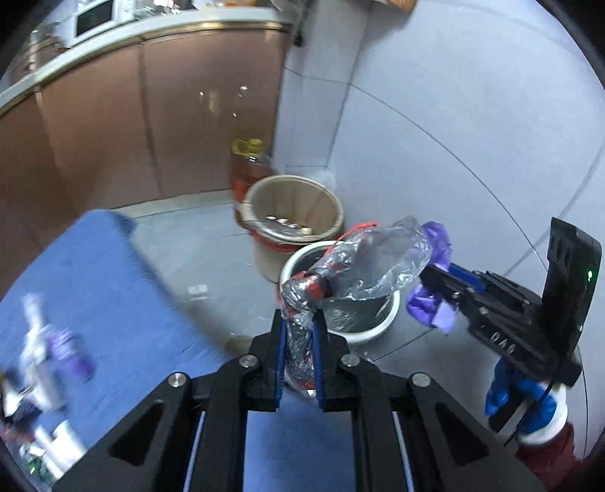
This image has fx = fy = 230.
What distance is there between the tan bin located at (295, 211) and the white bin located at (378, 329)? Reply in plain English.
Taking depth into account, the tan bin located at (295, 211) and the white bin located at (378, 329) are 52 cm apart.
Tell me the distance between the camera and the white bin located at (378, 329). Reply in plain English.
The depth of the white bin located at (378, 329) is 39 cm.
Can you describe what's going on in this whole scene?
Two black grippers are at work above a white bin in what looks like a kitchen, with a see-through bag stretched over it and a blue-gloved hand at the right. A cream-coloured bin and a yellow-capped bottle stand behind it, near brown cabinets and a pale tiled wall. A blue cloth with a clutter of small items on it fills the lower left.
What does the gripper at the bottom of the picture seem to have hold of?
A clear plastic bag
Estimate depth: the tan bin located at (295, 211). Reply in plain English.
Looking through the camera, the tan bin located at (295, 211) is about 80 cm away.
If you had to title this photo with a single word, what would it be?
Teamwork
